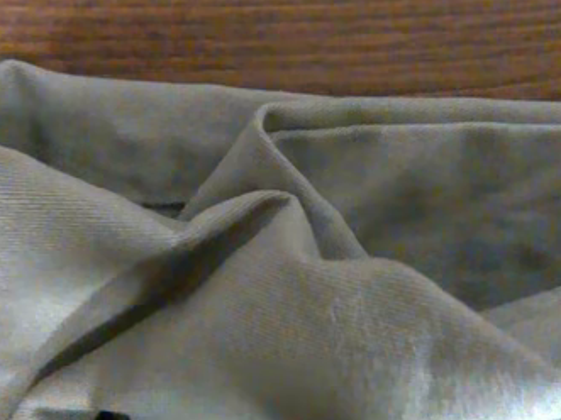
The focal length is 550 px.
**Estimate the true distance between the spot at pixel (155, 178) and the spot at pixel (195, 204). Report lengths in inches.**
0.3 inches

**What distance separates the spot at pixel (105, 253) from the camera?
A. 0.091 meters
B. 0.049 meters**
A.

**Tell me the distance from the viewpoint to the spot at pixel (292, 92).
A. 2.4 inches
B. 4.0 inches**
B.

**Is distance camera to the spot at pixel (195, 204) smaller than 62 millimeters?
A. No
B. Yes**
A.

